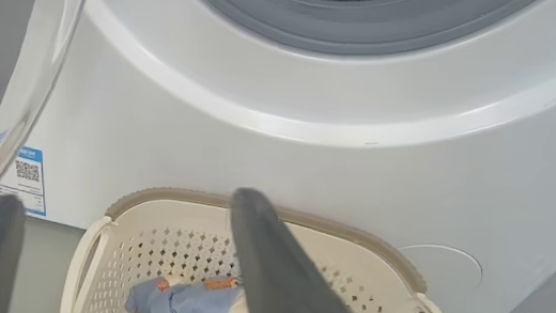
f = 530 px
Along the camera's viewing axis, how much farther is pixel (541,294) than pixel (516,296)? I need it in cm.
approx. 13.0 cm
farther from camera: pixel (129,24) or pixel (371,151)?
pixel (371,151)
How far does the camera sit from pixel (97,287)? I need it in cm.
approx. 44.3 cm
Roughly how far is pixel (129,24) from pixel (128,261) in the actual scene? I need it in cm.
approx. 23.7 cm
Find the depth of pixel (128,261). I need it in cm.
approx. 50.9 cm
